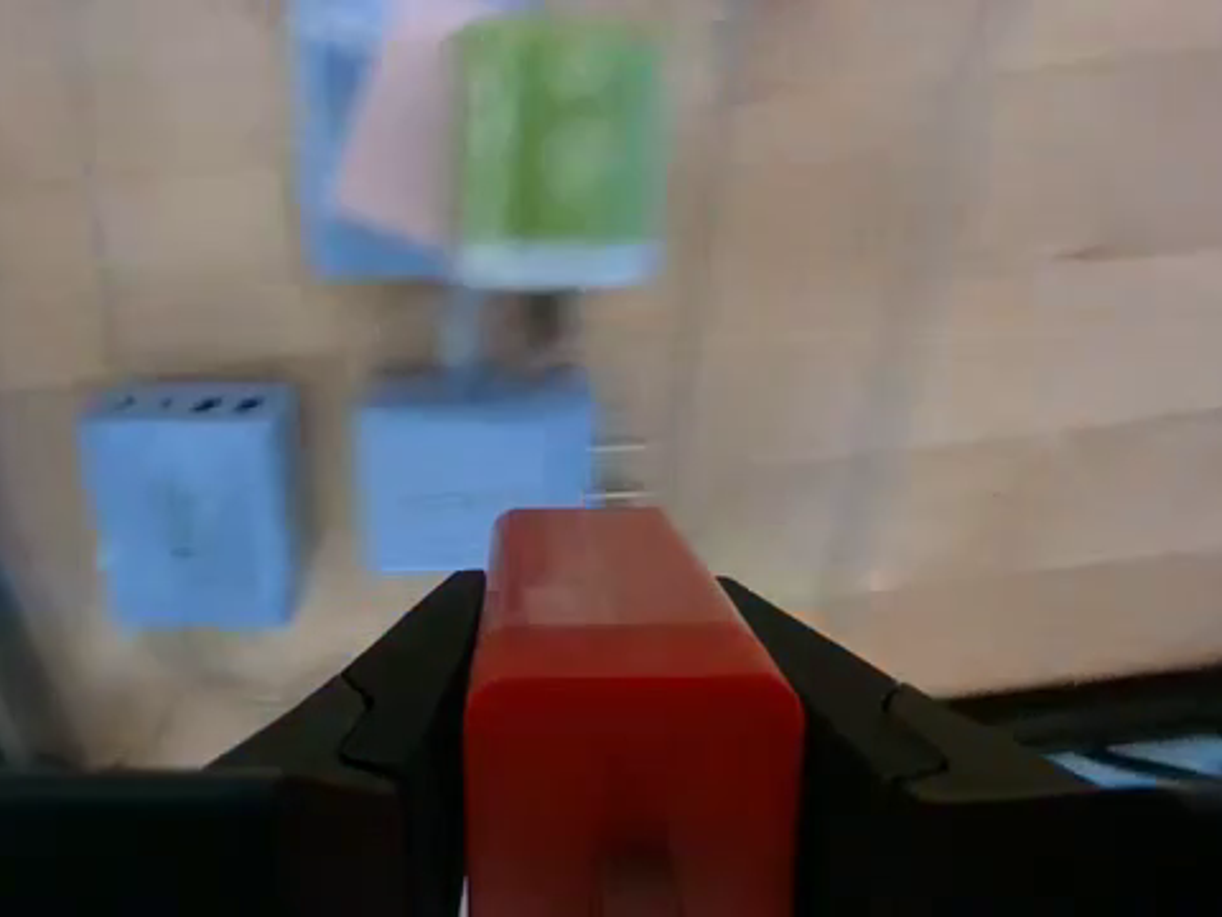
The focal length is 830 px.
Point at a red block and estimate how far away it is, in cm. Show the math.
Location: (632, 704)
Edges: (467, 713), (800, 713)
Span in pixels = 800 - 467 = 333 px
Physical span ≈ 2.7 cm
Distance = focal length × physical span / span in pixels = 830 × 2.7 / 333 = 6.7 cm
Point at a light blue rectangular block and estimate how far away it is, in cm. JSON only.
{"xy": [184, 441], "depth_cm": 18.8}
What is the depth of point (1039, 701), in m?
0.278
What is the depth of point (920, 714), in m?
0.068
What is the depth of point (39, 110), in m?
0.185
